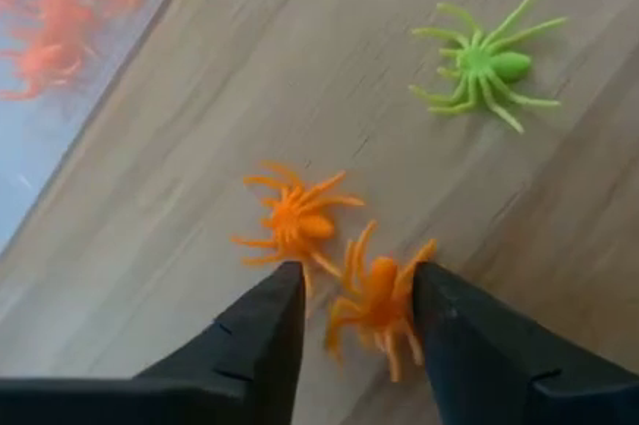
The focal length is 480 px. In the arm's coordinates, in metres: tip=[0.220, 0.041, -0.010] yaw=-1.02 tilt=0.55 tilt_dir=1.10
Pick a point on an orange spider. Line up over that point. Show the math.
Orange spider: at (374, 302)
Spot straight below the gripper: (370, 287)
Offset right in the picture: about 0.001 m
Offset up in the picture: about -0.004 m
Picture right, in the arm's axes = (cos(yaw), sin(yaw)) = (cos(-1.02), sin(-1.02)) = (0.523, -0.852)
Picture up, in the arm's axes = (-sin(yaw), cos(yaw)) = (0.852, 0.523)
Move = offset right * picture right + offset up * picture up = 0.001 * (0.523, -0.852) + (-0.004) * (0.852, 0.523) = (-0.003, -0.003) m
New position = tip + move = (0.220, 0.041) + (-0.003, -0.003) = (0.217, 0.038) m
Length of the move = sqrt((-0.003)^2 + (-0.003)^2) = 0.004 m
Lined up before the move (within 0.02 m)? 0.004 < 0.02, so yes
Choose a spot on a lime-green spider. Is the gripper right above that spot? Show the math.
Lime-green spider: at (487, 68)
Spot straight below the gripper: (370, 287)
Offset right in the picture: about 0.029 m
Offset up in the picture: about 0.049 m
Picture right, in the arm's axes = (cos(yaw), sin(yaw)) = (cos(-1.02), sin(-1.02)) = (0.523, -0.852)
Picture up, in the arm's axes = (-sin(yaw), cos(yaw)) = (0.852, 0.523)
Move = offset right * picture right + offset up * picture up = 0.029 * (0.523, -0.852) + 0.049 * (0.852, 0.523) = (0.057, 0.001) m
New position = tip + move = (0.220, 0.041) + (0.057, 0.001) = (0.277, 0.042) m
Length of the move = sqrt(0.057^2 + 0.001^2) = 0.057 m
Lined up (within 0.02 m)? 0.057 >= 0.02, so no
